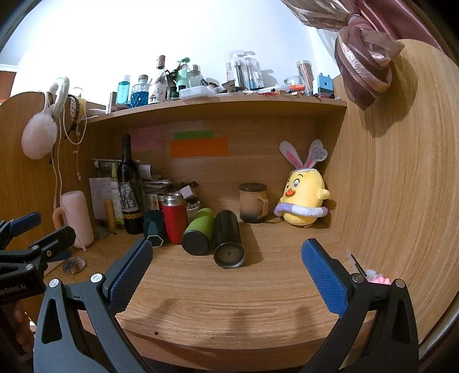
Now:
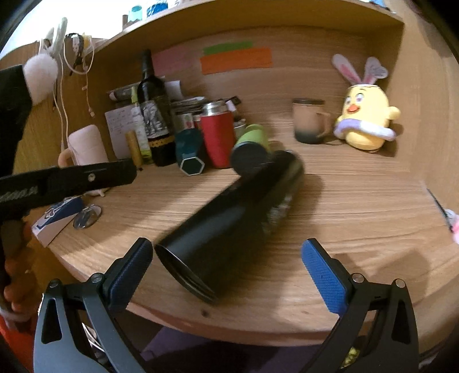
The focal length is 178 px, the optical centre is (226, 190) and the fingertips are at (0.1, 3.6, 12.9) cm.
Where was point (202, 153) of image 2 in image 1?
[162, 232]
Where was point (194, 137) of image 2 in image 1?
[158, 217]
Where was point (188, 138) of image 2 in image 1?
[153, 216]
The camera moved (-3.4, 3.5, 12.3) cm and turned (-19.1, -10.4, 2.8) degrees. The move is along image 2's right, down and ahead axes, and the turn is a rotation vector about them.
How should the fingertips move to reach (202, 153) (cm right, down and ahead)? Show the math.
In image 1: (162, 232)
Lens distortion: too large to triangulate
Depth by eye ≈ 33.1 cm
Right of the camera = (x − centre x) × depth ÷ focal length = (202 − 226) × 33.1 ÷ 178 = -4.5 cm
Down from the camera = (y − centre y) × depth ÷ focal length = (153 − 190) × 33.1 ÷ 178 = -6.9 cm
From the fingertips = (right, down, depth) − fingertips = (-4.5, -6.9, 33.1) − (0.1, 3.6, 12.9) = (-4.6, -10.5, 20.2) cm
Between the fingers? no
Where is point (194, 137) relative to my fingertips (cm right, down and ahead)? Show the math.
In image 1: (158, 217)
Lens distortion: too large to triangulate
Depth by eye ≈ 34.2 cm
Right of the camera ≈ -6.3 cm
Down from the camera ≈ -10.7 cm
From the fingertips = (right, down, depth) − fingertips = (-6.3, -10.7, 34.2) − (0.1, 3.6, 12.9) = (-6.4, -14.3, 21.3) cm
Between the fingers? no
